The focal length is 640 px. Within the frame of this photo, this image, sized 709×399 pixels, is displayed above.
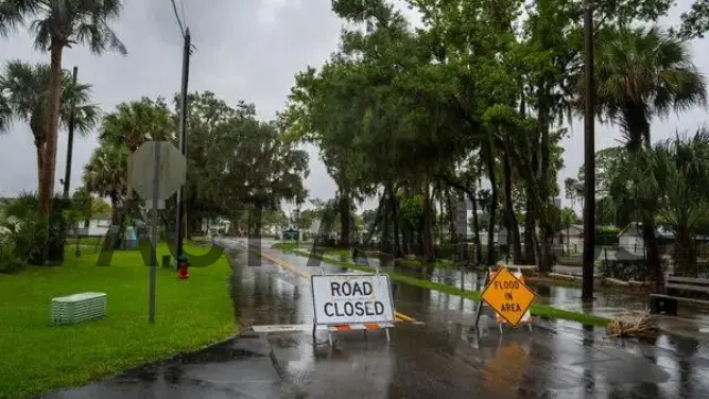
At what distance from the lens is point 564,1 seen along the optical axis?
2319 cm

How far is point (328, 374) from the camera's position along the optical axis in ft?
25.2

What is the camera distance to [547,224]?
1008 inches

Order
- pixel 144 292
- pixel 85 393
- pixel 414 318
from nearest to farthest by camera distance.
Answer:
pixel 85 393 → pixel 414 318 → pixel 144 292

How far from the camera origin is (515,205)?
202 feet

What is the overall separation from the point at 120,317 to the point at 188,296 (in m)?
3.89

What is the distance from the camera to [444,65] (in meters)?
24.4

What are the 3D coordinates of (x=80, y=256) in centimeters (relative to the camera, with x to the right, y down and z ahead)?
(-1261, 261, 2947)

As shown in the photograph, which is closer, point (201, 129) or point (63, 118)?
point (63, 118)

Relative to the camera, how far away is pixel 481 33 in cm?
2406

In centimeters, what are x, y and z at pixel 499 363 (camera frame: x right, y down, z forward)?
(189, 214, 838)

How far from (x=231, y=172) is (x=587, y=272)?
47294mm

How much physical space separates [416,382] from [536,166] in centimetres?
2077

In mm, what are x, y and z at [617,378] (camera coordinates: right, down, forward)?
(3106, 2115, 7582)

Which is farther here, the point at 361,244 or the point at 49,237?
the point at 361,244

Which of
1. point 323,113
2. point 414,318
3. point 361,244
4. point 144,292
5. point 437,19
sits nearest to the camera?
point 414,318

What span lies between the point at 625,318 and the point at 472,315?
10.7ft

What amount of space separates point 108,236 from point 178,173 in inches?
1129

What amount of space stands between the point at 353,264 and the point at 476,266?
5888 millimetres

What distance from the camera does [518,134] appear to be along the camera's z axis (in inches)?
1014

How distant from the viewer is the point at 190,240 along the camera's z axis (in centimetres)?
6488

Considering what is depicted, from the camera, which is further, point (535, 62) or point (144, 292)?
point (535, 62)

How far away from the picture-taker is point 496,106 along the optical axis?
2183cm
